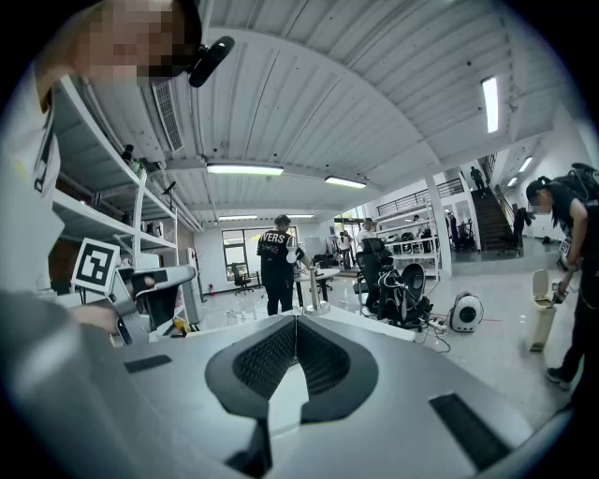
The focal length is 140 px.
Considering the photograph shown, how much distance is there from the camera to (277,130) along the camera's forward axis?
1.78 m

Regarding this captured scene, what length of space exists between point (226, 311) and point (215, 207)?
2.85 m

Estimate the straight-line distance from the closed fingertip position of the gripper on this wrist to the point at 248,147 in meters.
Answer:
2.65

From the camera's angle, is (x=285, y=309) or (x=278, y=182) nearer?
(x=285, y=309)

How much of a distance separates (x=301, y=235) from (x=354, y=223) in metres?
1.93

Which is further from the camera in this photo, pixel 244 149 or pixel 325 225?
pixel 325 225

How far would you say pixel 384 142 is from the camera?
2105 millimetres

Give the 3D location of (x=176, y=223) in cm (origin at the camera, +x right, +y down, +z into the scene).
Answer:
(-175.6, -33.0, 171.1)

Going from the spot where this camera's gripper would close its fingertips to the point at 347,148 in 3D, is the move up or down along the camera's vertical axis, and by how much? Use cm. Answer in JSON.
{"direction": "up", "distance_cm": 191.3}

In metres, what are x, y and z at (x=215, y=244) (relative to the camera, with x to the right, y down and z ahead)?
(-2.931, -0.031, 4.788)

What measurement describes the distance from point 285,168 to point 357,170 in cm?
183.2

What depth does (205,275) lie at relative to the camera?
14.902 feet

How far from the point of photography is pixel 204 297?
4210 millimetres

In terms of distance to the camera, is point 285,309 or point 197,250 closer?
point 285,309

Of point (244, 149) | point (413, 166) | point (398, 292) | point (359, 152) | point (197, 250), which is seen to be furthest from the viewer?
point (197, 250)

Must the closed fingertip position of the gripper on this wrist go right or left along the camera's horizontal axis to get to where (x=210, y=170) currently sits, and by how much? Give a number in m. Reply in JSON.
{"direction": "left", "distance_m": 1.285}

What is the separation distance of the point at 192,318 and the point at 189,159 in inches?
114.80

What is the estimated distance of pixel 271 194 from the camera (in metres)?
3.89

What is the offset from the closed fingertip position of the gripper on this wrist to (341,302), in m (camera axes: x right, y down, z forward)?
(0.951, 1.143, 2.664)

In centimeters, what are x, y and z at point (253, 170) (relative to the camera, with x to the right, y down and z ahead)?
(-68.9, -120.6, 207.9)

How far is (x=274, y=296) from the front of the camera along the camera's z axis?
6.227 feet

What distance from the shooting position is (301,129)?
179.6 cm

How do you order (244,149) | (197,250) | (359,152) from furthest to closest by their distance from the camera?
(197,250)
(359,152)
(244,149)

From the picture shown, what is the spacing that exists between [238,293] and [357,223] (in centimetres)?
492.8

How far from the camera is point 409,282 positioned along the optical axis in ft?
4.07

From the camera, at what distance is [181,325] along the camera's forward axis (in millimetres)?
1665

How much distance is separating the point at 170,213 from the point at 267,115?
72.88 inches
